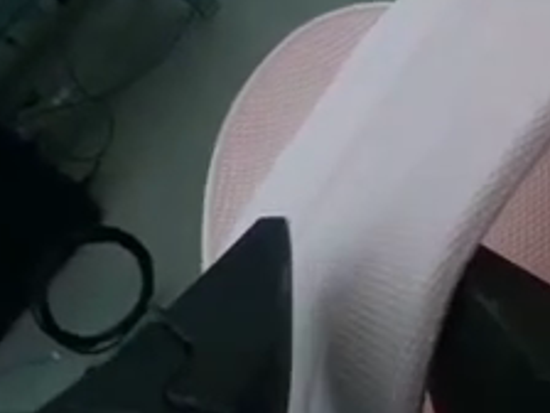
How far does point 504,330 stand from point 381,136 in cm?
4.4

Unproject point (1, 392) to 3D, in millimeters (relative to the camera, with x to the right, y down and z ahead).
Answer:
(-669, 448, 1999)

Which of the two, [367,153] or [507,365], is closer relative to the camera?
[507,365]

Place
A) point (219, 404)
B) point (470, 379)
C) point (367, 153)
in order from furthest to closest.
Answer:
1. point (367, 153)
2. point (470, 379)
3. point (219, 404)

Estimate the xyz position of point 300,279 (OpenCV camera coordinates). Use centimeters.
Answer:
(0.4, 1.0, 11.2)

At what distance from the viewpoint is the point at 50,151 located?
252.8 centimetres

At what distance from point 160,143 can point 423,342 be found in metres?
2.19

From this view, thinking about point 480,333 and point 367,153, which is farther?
point 367,153

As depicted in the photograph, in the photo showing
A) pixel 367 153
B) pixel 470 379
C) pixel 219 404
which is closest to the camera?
pixel 219 404

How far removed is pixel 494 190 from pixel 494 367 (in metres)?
0.02

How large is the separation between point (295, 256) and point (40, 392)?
1.92 meters

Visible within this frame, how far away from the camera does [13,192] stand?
2.10 meters

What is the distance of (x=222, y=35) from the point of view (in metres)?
2.40

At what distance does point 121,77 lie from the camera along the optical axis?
100.76 inches

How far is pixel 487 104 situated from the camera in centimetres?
9.6

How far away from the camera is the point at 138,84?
99.89 inches

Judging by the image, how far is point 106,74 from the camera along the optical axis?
262.2 cm

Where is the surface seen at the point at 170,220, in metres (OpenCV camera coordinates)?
(-0.262, 0.030, 2.016)

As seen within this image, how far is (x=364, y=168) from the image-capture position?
0.370ft

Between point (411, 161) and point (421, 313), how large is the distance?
0.91 inches

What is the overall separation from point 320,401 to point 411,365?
0.76 inches

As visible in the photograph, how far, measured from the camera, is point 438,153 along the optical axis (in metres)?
0.10
